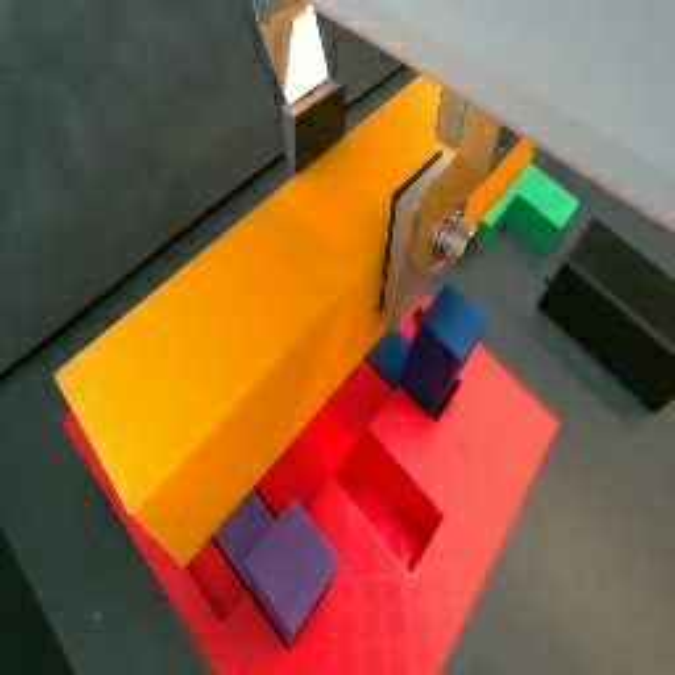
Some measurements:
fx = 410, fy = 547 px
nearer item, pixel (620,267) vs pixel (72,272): Pixel (72,272).
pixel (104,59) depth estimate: 0.33 metres.
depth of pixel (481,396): 0.29 metres.
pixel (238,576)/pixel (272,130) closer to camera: Pixel (238,576).
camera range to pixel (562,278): 0.36 metres.
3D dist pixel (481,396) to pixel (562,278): 0.15 metres.
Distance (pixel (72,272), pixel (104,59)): 0.13 metres.
